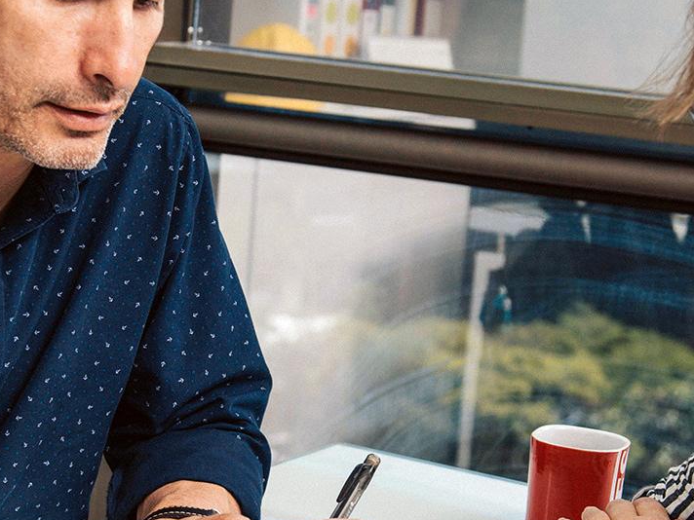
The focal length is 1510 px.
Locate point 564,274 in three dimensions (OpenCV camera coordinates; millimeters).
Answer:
(437, 28, 3038)

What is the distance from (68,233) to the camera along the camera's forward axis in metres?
1.49

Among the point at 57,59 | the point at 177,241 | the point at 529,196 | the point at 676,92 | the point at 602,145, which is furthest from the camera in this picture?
the point at 529,196

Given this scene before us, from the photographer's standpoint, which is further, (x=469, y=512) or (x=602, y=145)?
(x=602, y=145)

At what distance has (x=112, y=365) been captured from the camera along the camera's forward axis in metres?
1.55

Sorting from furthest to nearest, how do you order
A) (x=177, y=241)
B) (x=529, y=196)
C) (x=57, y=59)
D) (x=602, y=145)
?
(x=529, y=196)
(x=602, y=145)
(x=177, y=241)
(x=57, y=59)

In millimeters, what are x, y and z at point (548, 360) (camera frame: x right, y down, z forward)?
(418, 210, 3145)

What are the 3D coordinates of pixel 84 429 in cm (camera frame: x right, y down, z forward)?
(-27, 18, 156)

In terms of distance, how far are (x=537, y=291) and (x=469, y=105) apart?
0.69 meters

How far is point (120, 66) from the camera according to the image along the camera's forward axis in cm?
133

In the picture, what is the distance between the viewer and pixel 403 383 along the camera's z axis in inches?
131

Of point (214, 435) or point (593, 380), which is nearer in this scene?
point (214, 435)

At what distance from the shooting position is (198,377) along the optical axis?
62.4 inches

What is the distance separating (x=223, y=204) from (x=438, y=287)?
0.51 meters

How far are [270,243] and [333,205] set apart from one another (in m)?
0.16

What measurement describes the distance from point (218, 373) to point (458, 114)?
1047 millimetres

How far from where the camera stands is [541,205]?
9.78 ft

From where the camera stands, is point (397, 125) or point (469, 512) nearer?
point (469, 512)

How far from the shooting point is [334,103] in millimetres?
2662

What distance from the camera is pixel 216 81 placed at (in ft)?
8.90

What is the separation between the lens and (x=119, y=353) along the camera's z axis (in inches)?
61.1

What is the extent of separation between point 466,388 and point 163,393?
1.75 metres

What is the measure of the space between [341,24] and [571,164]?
32.7 inches
